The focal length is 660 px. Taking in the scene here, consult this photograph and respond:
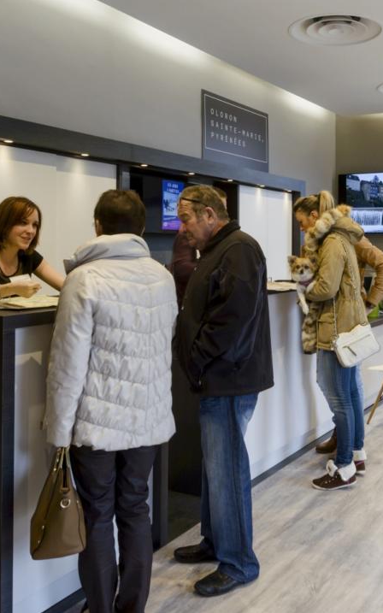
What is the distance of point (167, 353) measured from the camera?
2.21 m

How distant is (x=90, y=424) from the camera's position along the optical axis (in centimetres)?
201

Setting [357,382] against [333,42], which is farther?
[333,42]

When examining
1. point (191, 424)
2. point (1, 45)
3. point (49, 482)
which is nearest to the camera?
point (49, 482)

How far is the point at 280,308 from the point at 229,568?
158 centimetres

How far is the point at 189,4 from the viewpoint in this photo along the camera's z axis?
467cm

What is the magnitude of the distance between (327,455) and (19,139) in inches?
106

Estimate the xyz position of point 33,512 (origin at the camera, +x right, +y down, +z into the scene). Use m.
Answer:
(-0.52, 0.67, 2.22)

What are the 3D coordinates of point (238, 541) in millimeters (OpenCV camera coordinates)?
(177, 876, 2548)

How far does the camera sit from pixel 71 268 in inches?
81.6

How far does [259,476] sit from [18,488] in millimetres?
1856

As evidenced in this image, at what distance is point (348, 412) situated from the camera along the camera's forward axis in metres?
3.60

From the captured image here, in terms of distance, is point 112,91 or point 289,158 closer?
point 112,91

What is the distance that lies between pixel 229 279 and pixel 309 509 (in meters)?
1.58

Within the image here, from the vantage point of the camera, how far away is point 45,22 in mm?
4456

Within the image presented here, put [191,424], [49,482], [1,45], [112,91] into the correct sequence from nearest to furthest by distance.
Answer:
[49,482], [191,424], [1,45], [112,91]

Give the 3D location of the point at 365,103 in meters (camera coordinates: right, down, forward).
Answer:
(2.13, -2.48, 7.96)

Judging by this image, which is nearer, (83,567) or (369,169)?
(83,567)

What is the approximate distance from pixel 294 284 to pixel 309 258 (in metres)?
0.47

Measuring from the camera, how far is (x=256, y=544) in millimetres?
2977

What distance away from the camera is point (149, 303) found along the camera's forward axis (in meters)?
2.10

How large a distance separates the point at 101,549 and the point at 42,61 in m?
3.47

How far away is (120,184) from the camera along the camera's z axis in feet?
15.9
